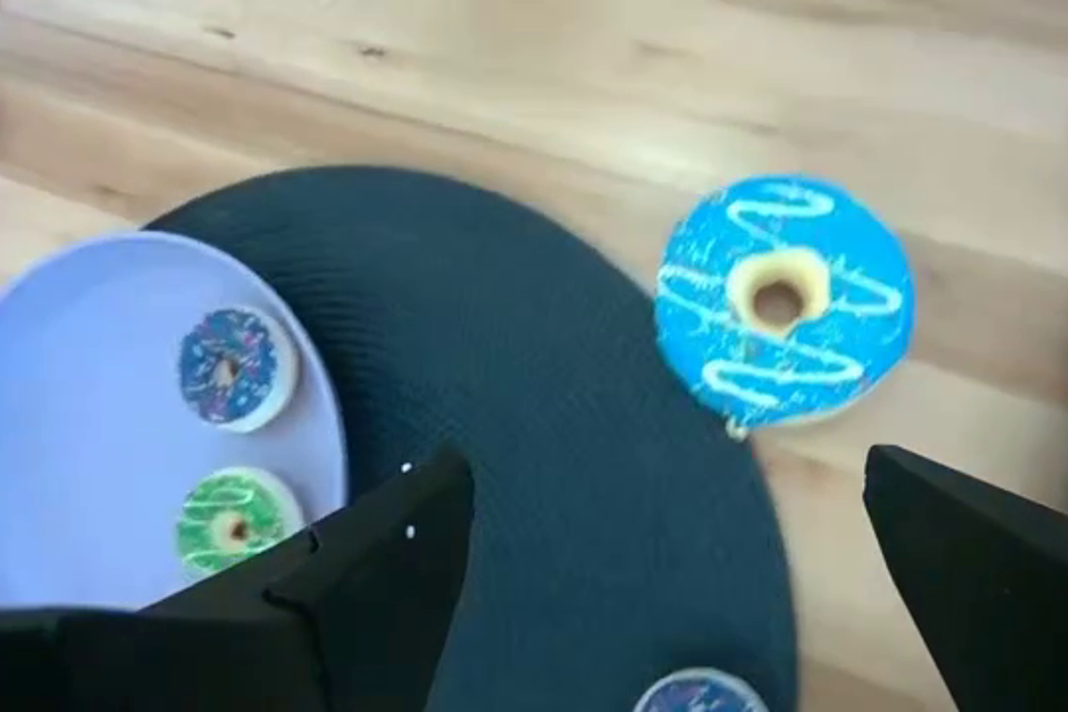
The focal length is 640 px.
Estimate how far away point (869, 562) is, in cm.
22.0
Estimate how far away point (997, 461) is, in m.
0.21
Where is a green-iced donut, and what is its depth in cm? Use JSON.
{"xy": [242, 513], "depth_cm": 24.1}
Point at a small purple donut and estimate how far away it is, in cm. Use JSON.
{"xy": [238, 355], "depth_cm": 24.5}
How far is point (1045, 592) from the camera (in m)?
0.07
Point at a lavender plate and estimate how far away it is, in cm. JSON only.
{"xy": [97, 451], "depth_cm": 27.3}
